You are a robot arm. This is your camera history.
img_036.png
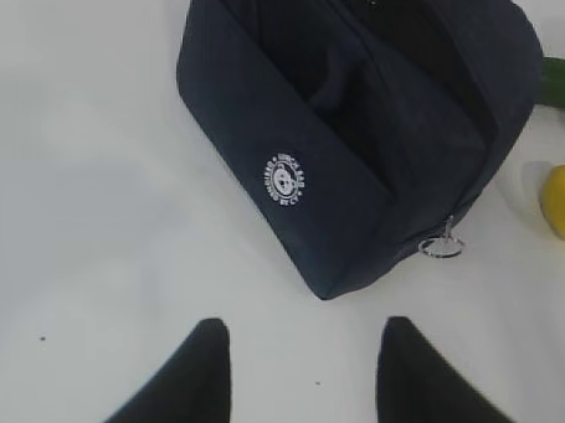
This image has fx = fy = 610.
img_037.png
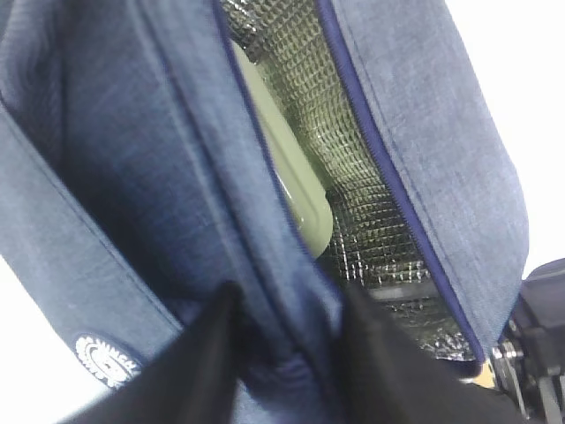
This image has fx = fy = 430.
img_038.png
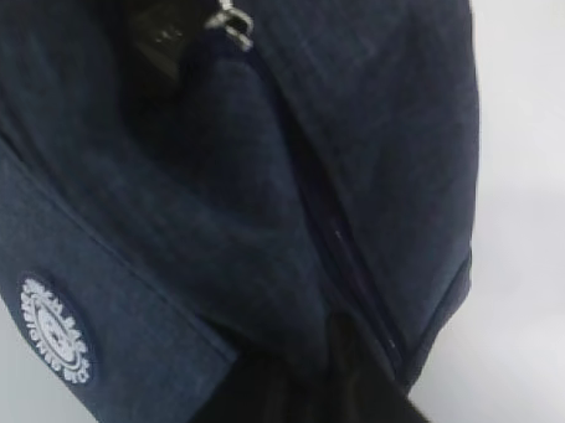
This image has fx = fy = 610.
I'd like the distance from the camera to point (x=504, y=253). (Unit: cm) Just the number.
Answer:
28.1
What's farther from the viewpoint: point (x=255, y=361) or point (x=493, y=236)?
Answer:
point (x=493, y=236)
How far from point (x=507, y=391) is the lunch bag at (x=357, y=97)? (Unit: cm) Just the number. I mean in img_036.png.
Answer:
22.6
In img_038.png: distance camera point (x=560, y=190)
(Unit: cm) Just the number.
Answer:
29.3
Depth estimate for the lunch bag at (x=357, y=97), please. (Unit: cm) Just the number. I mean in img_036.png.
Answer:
30.3
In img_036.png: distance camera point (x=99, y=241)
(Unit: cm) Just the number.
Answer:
40.3
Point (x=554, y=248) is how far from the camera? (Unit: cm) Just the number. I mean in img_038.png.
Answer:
28.1
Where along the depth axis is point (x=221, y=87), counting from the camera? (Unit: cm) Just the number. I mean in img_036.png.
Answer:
40.6
